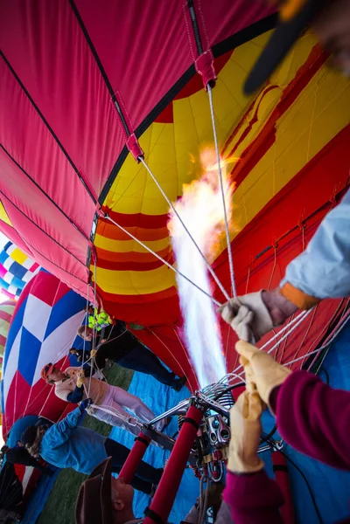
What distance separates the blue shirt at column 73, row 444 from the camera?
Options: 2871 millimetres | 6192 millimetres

2871 millimetres

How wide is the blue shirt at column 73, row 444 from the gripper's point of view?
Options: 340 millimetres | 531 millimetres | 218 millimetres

531 millimetres

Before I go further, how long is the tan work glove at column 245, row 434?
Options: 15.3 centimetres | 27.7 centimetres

27.7 centimetres

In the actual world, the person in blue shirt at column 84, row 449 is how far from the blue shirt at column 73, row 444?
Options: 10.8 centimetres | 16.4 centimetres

10.8 centimetres

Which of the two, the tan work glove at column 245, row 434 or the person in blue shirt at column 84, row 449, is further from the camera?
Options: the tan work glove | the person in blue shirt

the person in blue shirt

